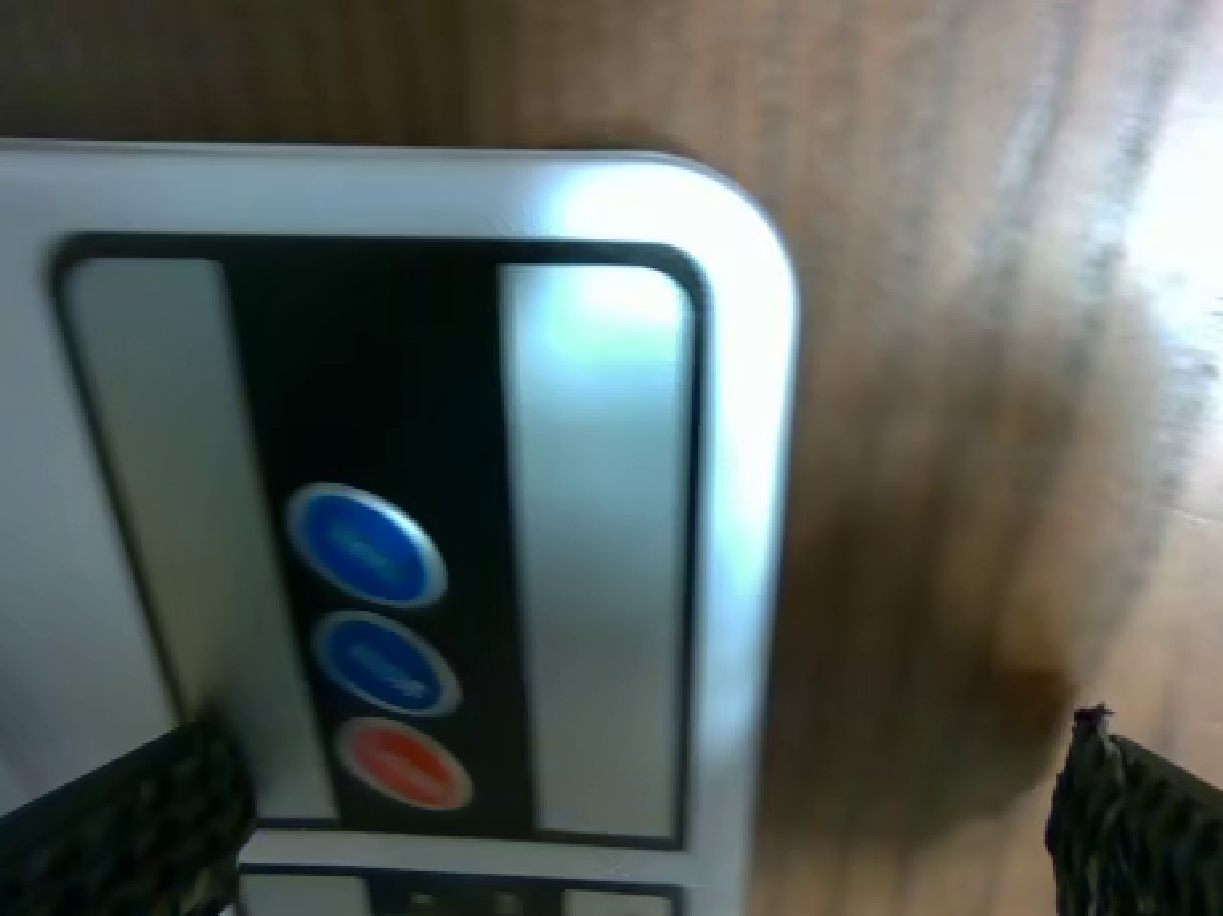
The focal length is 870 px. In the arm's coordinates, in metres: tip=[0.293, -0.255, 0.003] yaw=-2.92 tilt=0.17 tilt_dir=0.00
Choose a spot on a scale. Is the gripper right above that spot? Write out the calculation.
Scale: at (298, 426)
Where the gripper would land: (646, 783)
Gap right in the picture ≈ -0.031 m
Gap up in the picture ≈ 0.042 m
Picture right, in the arm's axes = (cos(yaw), sin(yaw)) = (cos(-2.92), sin(-2.92)) = (-0.976, -0.220)
Picture up, in the arm's axes = (-sin(yaw), cos(yaw)) = (0.220, -0.976)
Move = gap right × picture right + gap up × picture up = -0.031 × (-0.976, -0.220) + 0.042 × (0.220, -0.976) = (0.039, -0.034) m
Goal = tip + move = (0.293, -0.255) + (0.039, -0.034) = (0.332, -0.289) m
Length of the move = √(0.039² + (-0.034)²) = 0.052 m
Lined up (within 0.02 m)? 0.052 ≥ 0.02, so no
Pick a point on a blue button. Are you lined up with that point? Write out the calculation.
Blue button: at (364, 545)
Where the gripper would land: (646, 783)
Gap right in the picture ≈ -0.027 m
Gap up in the picture ≈ 0.030 m
Picture right, in the arm's axes = (cos(yaw), sin(yaw)) = (cos(-2.92), sin(-2.92)) = (-0.976, -0.220)
Picture up, in the arm's axes = (-sin(yaw), cos(yaw)) = (0.220, -0.976)
Move = gap right × picture right + gap up × picture up = -0.027 × (-0.976, -0.220) + 0.030 × (0.220, -0.976) = (0.033, -0.023) m
Goal = tip + move = (0.293, -0.255) + (0.033, -0.023) = (0.326, -0.278) m
Length of the move = √(0.033² + (-0.023)²) = 0.040 m
Lined up (within 0.02 m)? 0.040 ≥ 0.02, so no
